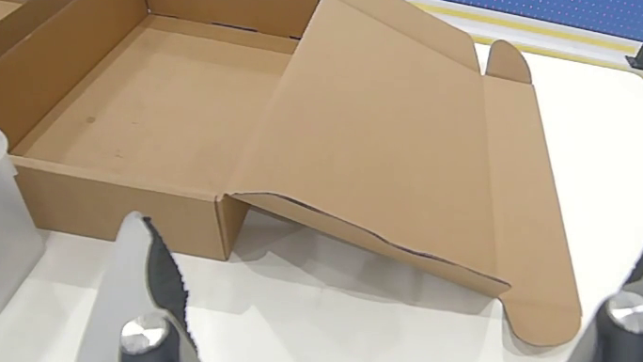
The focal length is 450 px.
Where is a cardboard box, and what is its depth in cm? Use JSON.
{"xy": [182, 96], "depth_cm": 43.1}
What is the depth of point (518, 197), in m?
0.40
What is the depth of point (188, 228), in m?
0.30
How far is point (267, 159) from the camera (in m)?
0.30
